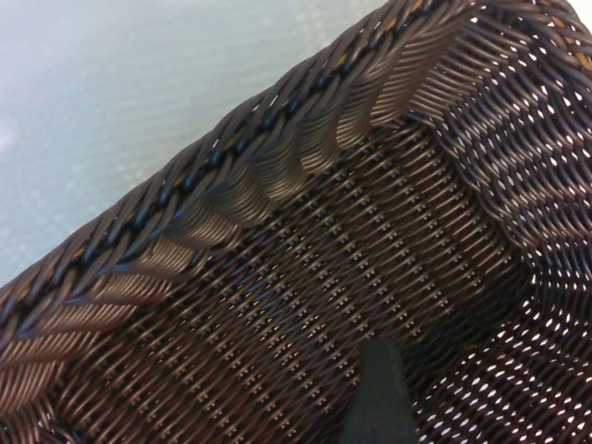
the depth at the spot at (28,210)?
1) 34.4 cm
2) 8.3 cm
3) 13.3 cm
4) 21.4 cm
4

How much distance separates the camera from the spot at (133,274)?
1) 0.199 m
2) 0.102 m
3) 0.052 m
1

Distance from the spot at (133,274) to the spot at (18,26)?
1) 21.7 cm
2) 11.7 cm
2

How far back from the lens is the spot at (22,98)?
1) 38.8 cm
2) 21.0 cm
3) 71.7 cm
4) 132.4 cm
2

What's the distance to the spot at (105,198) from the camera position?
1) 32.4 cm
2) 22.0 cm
2

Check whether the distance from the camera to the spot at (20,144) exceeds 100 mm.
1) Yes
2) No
1

